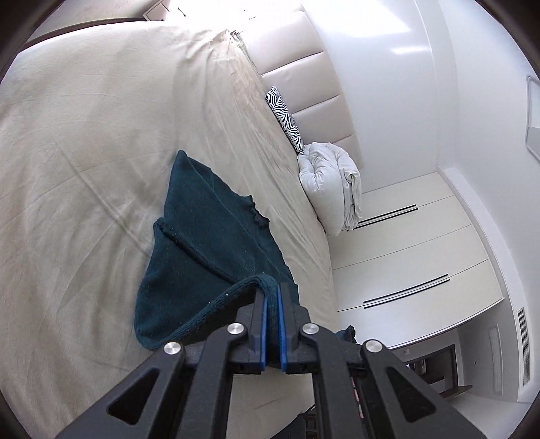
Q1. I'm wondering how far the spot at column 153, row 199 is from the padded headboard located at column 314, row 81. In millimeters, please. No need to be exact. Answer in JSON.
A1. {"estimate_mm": 1764}

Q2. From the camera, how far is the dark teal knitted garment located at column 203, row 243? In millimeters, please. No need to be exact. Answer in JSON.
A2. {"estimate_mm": 295}

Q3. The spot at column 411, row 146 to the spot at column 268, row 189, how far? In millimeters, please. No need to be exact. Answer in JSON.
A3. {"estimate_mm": 2288}

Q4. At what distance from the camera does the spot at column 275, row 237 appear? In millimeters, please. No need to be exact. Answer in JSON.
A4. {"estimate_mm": 614}

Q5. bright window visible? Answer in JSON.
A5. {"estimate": false}

